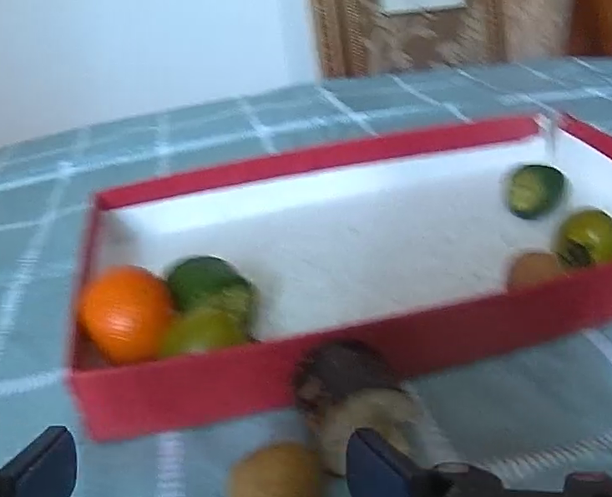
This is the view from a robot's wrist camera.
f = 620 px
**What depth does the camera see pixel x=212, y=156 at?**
It's roughly 51.0 centimeters from the lens.

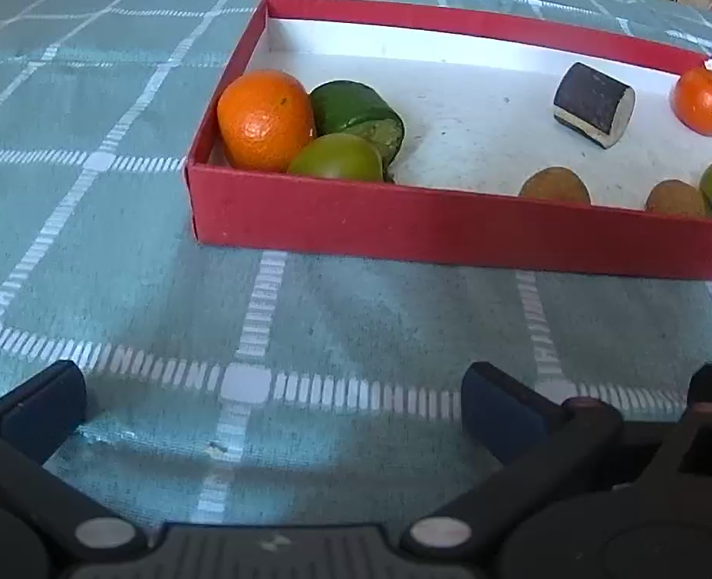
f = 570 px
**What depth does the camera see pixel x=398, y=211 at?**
It's roughly 18.1 centimeters from the lens.

